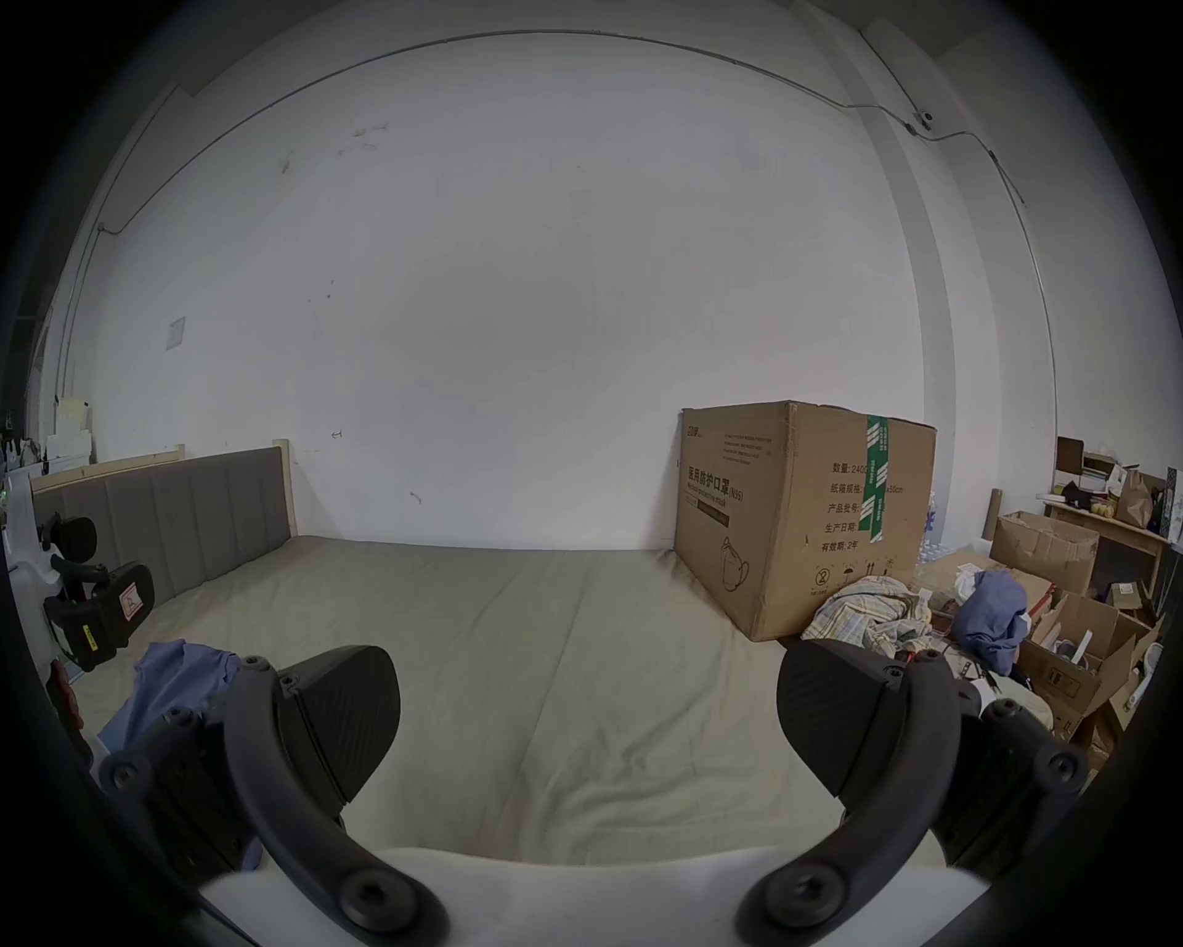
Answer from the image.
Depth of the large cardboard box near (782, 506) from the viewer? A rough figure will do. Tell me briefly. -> The large cardboard box near (782, 506) sits about 60 centimetres away.
